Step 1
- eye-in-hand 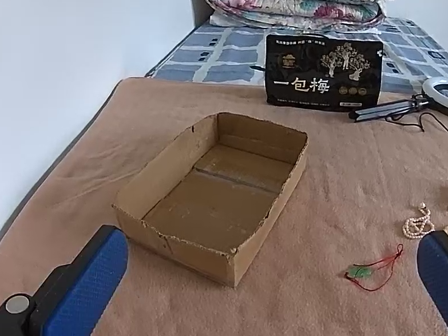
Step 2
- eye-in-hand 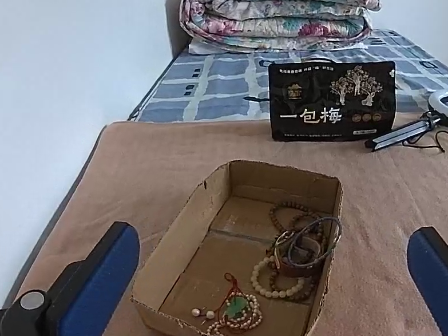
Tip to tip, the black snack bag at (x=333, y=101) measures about 24.4 cm.
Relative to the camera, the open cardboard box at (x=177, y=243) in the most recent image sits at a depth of 38.0 cm.
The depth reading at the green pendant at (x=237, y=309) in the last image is 33.0 cm.
